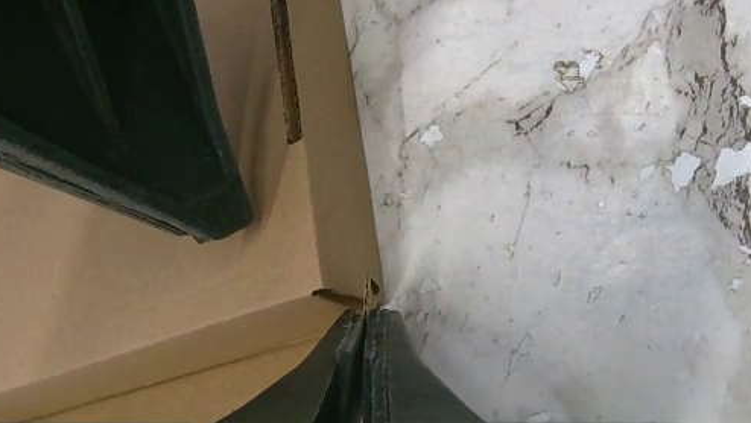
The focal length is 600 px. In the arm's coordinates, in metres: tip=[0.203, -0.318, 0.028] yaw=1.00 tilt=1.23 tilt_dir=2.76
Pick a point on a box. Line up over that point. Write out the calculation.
Box: pixel (52, 303)
Going straight down, the gripper lands at: (399, 333)
Offset right in the image ~ -0.104 m
Offset up in the image ~ 0.013 m
Image right, in the arm's axes = (cos(yaw), sin(yaw)) = (cos(1.00), sin(1.00)) = (0.540, 0.841)
Image up, in the arm's axes = (-sin(yaw), cos(yaw)) = (-0.841, 0.540)
Move = offset right * image right + offset up * image up = -0.104 * (0.540, 0.841) + 0.013 * (-0.841, 0.540) = (-0.067, -0.080) m
Target = tip + move = (0.203, -0.318) + (-0.067, -0.080) = (0.136, -0.398) m
Length of the move = sqrt((-0.067)**2 + (-0.080)**2) = 0.104 m
Lined up to begin with (within 0.02 m)? 0.104 >= 0.02, so no
